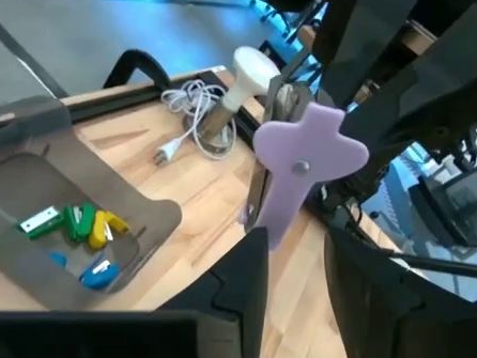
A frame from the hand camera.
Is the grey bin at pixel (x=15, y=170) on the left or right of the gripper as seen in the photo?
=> Left for the grey bin.
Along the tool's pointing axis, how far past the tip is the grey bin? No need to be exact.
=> Around 256 mm forward.
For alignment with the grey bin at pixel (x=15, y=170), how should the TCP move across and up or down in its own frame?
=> It's 283 mm left and 61 mm down.
